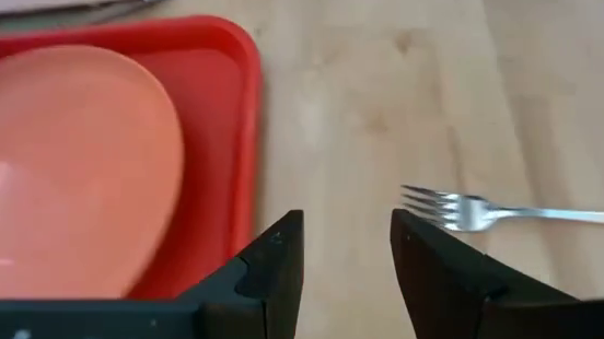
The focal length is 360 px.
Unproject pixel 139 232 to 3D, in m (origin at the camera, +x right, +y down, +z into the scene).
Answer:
(-0.116, 0.045, 0.257)

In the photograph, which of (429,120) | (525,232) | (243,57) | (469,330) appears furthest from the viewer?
(243,57)

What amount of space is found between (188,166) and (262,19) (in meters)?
0.160

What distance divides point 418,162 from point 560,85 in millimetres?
128

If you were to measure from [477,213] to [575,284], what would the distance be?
6.9 cm

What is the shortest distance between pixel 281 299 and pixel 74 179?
28.4cm

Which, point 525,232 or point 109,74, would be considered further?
point 109,74

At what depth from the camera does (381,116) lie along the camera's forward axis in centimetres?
27.6

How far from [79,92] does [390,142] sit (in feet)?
0.863

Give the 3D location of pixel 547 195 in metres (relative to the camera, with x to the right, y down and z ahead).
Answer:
(0.167, 0.017, 0.232)

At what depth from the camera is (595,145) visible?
0.786 ft

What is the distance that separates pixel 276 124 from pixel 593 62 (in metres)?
0.254

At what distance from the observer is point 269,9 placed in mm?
341

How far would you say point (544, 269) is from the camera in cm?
21.5

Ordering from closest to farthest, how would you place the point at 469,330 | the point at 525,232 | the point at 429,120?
the point at 469,330 < the point at 525,232 < the point at 429,120

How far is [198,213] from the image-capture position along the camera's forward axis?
26.8 cm

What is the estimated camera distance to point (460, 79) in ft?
0.912

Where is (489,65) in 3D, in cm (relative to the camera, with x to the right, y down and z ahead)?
(15.2, -8.5, 27.9)

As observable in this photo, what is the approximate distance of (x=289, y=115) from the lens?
0.291 metres

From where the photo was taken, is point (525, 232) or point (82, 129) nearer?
point (525, 232)

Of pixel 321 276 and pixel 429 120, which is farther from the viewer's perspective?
pixel 429 120

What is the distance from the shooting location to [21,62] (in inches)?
11.97

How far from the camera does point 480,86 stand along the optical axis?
27.2cm
